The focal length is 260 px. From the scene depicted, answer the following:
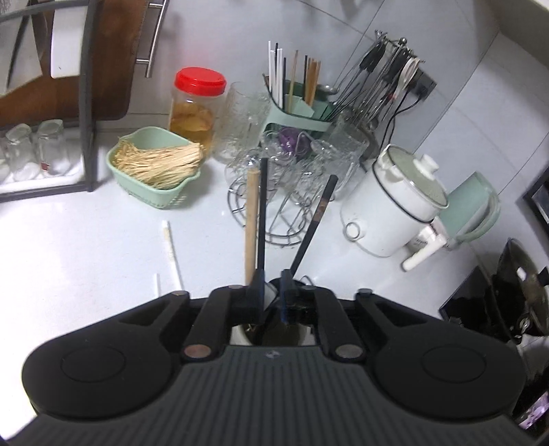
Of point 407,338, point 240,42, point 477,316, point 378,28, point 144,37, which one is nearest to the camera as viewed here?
point 407,338

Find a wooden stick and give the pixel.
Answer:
(251, 223)

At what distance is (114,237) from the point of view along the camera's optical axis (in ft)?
1.049

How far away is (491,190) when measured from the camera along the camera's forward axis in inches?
21.54

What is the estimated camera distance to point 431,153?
95.0 cm

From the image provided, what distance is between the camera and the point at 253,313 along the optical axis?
98 mm

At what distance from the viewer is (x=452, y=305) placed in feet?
1.666

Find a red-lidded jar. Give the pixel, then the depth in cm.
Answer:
[196, 106], 40.1 cm

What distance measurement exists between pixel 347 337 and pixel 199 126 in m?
0.439

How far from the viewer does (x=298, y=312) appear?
10.4cm

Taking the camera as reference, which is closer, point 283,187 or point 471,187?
point 283,187

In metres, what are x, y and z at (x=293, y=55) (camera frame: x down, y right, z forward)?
(-0.346, 0.042, 0.481)

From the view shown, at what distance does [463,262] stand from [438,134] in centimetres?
54.9

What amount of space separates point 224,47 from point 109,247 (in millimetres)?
405

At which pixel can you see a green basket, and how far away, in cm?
(154, 165), 35.7 cm

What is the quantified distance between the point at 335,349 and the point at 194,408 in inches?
1.53

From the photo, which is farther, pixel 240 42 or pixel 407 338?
pixel 240 42

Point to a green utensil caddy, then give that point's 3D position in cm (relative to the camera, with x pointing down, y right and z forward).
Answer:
(299,110), at (-22.0, 5.3, 50.8)

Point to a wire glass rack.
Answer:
(278, 206)

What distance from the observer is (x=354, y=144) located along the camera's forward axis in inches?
18.94

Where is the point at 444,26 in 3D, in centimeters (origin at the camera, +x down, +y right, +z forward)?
(-57.8, 52.3, 49.2)

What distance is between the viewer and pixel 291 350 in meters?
0.061

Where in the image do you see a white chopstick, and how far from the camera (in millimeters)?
[172, 254], 342 millimeters
